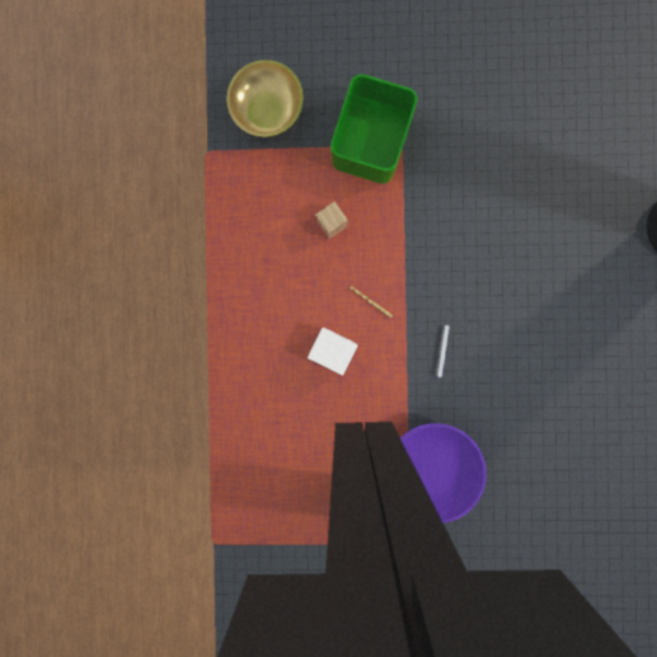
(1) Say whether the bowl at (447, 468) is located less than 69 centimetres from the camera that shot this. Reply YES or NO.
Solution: YES
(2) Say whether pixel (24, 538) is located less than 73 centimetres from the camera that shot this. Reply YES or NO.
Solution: NO
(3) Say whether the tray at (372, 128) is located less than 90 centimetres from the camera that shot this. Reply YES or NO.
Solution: YES
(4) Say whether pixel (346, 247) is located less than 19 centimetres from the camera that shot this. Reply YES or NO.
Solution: NO
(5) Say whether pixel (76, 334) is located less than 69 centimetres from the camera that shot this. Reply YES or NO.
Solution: NO
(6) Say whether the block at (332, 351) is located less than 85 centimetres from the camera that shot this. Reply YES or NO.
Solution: YES
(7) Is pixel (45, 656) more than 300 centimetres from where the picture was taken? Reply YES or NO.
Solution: NO
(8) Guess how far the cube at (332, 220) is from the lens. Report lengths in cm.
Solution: 37.0
